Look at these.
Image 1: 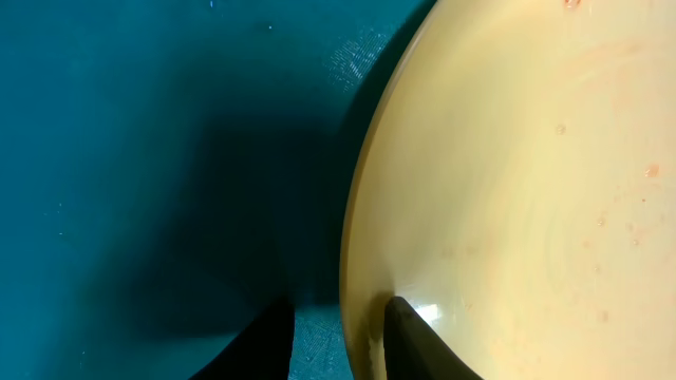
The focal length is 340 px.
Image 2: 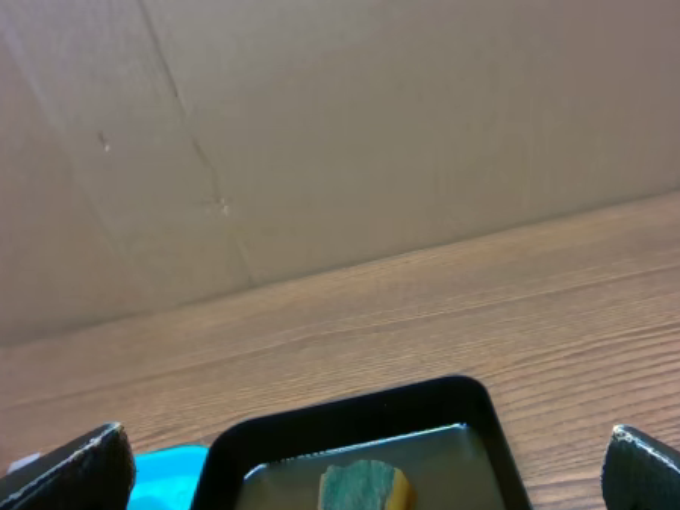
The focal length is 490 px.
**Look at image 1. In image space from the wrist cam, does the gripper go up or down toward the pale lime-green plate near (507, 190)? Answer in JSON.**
{"estimate": "up"}

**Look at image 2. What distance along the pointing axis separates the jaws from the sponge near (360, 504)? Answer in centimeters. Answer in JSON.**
{"estimate_cm": 12.0}

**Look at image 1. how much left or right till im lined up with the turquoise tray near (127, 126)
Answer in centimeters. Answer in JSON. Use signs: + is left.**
{"left_cm": 5.0}

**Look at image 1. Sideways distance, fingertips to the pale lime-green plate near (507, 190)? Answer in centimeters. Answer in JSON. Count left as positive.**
{"left_cm": -4.9}

